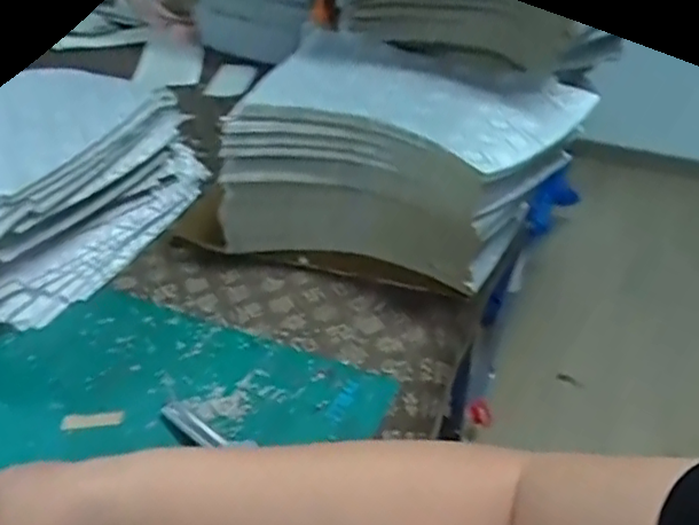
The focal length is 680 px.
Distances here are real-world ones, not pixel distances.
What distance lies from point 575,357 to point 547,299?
0.18 m

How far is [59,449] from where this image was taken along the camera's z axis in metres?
0.50

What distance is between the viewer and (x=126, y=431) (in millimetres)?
516

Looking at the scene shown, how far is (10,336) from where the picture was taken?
1.996 ft

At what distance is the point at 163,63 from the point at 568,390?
3.560 feet

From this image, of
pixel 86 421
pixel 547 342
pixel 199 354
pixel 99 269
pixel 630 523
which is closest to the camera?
pixel 630 523

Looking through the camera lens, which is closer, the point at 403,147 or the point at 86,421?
the point at 86,421

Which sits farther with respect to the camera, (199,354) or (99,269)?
(99,269)

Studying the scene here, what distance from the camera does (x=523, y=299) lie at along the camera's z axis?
1.39m

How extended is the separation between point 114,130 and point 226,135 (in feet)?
0.40

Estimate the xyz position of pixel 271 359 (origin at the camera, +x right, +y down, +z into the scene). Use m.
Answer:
(-0.068, 0.084, 0.590)

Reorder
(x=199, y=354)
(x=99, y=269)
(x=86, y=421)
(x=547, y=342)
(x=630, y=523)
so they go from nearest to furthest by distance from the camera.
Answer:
(x=630, y=523) < (x=86, y=421) < (x=199, y=354) < (x=99, y=269) < (x=547, y=342)

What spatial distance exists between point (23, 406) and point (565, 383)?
4.024 ft

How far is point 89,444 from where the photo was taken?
1.654 feet

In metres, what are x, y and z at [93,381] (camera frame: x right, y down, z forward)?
(-0.211, 0.098, 0.563)

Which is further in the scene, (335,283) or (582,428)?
(582,428)

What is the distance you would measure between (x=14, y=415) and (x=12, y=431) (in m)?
0.02

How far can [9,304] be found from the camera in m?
0.61

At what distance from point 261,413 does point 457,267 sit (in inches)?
9.04

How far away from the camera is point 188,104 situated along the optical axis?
1086mm

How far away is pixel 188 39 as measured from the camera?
130.6 centimetres

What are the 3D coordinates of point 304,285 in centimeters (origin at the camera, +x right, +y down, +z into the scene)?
(-4.5, 2.3, 67.9)

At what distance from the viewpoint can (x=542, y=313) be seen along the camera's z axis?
1397 mm
